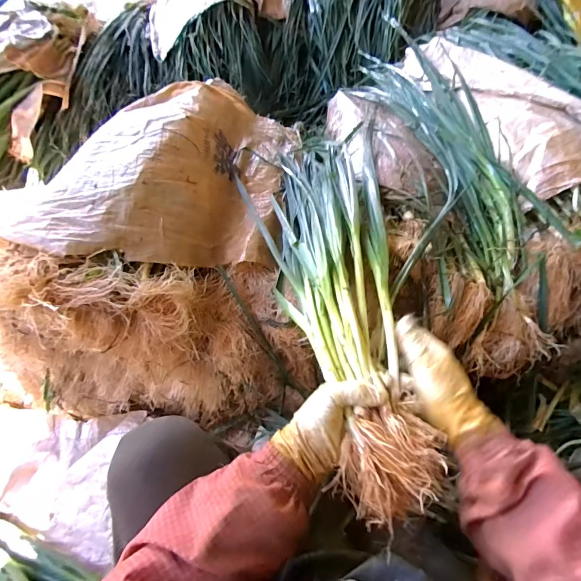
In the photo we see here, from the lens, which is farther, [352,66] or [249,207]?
[352,66]

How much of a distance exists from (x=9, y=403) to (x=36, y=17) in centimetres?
145.3

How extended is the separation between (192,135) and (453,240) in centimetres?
51.4

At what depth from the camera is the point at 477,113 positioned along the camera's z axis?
0.62 meters

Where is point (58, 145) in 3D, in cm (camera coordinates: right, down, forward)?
(-81.9, -51.9, 132.0)

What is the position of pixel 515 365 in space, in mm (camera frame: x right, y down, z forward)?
(386, 127, 578)

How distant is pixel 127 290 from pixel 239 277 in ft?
0.58

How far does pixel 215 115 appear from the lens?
80.6cm

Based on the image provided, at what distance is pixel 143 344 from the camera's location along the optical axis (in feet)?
1.88

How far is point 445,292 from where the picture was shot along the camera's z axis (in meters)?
0.51

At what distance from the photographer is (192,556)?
0.984 ft

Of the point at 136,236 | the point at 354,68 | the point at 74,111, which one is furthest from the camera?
the point at 74,111

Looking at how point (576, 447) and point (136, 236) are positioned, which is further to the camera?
point (576, 447)

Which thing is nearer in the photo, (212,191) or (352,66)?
(212,191)

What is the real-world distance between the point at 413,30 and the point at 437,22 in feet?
0.49

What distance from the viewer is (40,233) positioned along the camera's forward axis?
0.56 m

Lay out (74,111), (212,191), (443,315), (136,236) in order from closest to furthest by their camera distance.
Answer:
(443,315) → (136,236) → (212,191) → (74,111)

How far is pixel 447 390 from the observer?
1.105 feet

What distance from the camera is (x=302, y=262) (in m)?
0.54

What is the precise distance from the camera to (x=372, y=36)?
1056mm

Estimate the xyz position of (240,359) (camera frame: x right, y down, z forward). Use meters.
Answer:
(-0.085, 0.120, 0.630)

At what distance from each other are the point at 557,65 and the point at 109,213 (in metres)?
0.88

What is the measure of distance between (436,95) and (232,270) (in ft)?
1.83
